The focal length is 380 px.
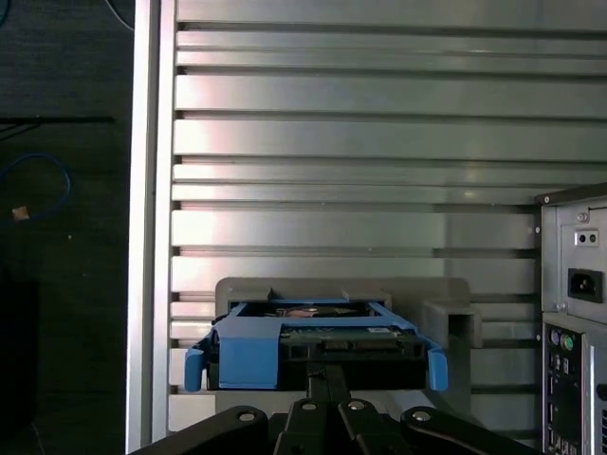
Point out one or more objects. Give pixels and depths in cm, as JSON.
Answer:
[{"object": "disk", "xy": [285, 358], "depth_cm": 16.9}, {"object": "grey holder", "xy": [447, 318], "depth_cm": 28.0}, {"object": "slatted table", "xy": [360, 143], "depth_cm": 32.9}]

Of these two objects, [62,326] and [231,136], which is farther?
[62,326]

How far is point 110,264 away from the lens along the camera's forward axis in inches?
43.98

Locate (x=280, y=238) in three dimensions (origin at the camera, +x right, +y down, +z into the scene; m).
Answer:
(-0.020, 0.005, 0.325)

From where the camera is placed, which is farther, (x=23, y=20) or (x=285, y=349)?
(x=23, y=20)

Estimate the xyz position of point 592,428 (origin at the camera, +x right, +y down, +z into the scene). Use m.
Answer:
(0.203, 0.139, 0.262)

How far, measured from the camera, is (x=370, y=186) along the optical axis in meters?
0.329

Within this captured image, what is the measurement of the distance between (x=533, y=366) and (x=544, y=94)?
0.243m

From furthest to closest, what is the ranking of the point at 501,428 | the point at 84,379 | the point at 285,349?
the point at 84,379 > the point at 501,428 > the point at 285,349

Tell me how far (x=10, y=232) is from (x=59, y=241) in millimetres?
147

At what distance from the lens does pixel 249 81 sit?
328mm

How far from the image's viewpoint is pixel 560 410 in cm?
29.3

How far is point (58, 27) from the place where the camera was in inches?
45.25

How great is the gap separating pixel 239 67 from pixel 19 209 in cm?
112.7

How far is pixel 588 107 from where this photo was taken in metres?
0.335

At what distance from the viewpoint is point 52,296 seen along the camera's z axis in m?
1.109

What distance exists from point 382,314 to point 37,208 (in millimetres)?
1234

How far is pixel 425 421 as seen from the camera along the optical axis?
100 mm
